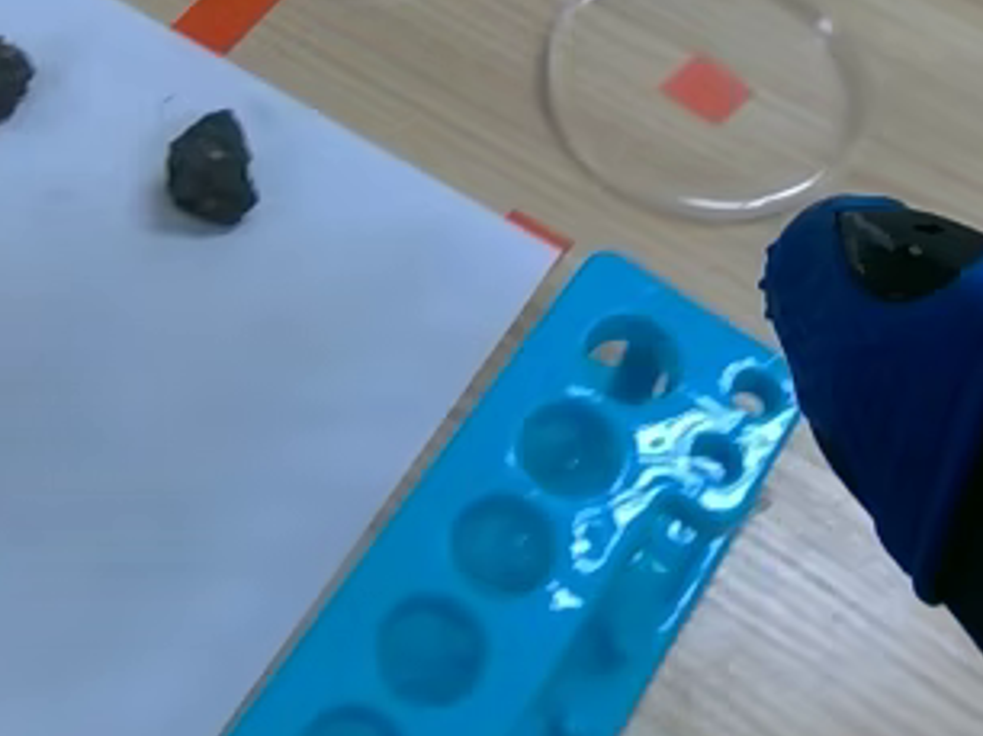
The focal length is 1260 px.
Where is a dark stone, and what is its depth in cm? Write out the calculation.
Position in the image: (210, 188)
Edge pixels: (200, 120), (216, 221)
Size in pixels = sqrt((216 - 200)**2 + (221 - 120)**2) = 102 px
Actual size ~ 2.7 cm
Depth = focal length * actual size / size in pixels = 1260 * 2.7 / 102 = 33.4 cm
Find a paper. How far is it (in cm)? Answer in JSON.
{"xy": [133, 429], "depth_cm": 30.6}
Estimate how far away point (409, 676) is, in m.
0.210
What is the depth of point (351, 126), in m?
0.356
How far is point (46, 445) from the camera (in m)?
0.303
